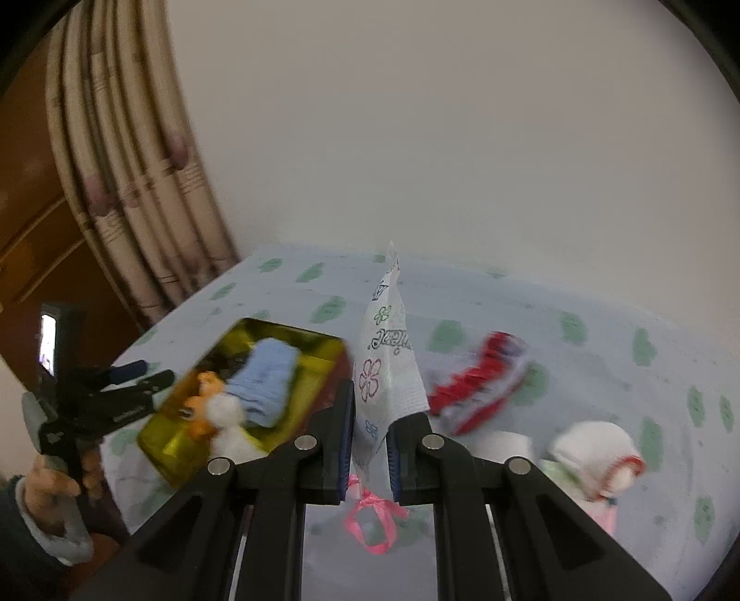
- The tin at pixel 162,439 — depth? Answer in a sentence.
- Looking through the camera, the tin at pixel 162,439 is about 25.7 cm away.
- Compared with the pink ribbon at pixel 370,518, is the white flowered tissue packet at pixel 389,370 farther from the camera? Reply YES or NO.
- NO
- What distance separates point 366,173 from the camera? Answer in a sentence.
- Point 366,173 sits 45.6 cm from the camera.
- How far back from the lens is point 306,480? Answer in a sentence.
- The range from the camera to point 306,480 is 6.7 cm.
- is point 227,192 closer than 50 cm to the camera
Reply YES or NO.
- NO
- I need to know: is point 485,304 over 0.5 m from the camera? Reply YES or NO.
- NO
